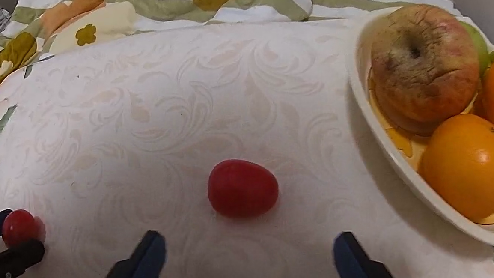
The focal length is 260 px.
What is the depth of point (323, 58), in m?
0.18
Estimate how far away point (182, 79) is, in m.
0.19
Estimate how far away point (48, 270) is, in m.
0.13
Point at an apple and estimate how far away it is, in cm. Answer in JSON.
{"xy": [424, 57], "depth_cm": 10.5}
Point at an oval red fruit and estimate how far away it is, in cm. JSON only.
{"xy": [241, 189], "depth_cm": 12.3}
